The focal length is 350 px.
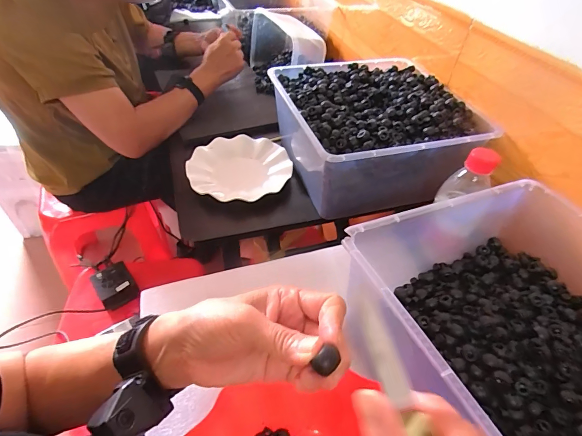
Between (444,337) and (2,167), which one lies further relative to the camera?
(2,167)

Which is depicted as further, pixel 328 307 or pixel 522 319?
pixel 522 319

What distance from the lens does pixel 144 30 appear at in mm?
928

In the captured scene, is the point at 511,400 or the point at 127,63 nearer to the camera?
the point at 511,400

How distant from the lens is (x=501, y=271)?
450 mm

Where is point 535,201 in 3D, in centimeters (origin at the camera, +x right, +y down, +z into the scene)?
(31.2, -2.1, 44.8)

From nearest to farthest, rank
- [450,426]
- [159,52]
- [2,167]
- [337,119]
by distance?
[450,426] → [337,119] → [159,52] → [2,167]

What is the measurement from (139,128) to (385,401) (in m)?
0.66

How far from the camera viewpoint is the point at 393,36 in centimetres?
72.9

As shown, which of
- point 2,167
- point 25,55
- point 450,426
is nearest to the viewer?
point 450,426

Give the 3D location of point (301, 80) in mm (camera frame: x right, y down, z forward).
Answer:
(18, -249, 636)

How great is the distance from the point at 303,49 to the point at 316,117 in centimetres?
33.0

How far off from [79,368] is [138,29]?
90.6 cm

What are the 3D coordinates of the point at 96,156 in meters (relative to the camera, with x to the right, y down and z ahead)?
(-0.444, -0.141, 0.801)

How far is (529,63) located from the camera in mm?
471

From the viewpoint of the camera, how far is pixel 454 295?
0.42 meters

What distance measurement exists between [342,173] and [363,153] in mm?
42

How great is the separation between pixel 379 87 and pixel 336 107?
0.12 metres

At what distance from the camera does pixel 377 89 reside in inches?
24.53

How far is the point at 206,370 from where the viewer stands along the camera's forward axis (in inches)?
9.65

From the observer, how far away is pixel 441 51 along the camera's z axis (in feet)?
2.09

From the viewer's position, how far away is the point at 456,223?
0.45 metres

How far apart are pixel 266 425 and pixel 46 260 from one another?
1475 mm
